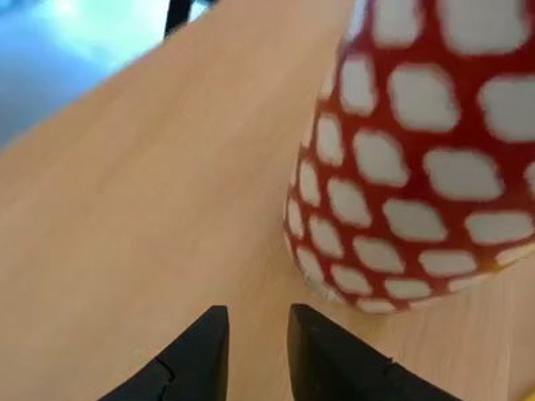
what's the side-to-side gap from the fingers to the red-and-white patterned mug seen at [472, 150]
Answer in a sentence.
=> The side-to-side move that centers the gripper on the red-and-white patterned mug seen at [472, 150] is 1.6 in to the right.
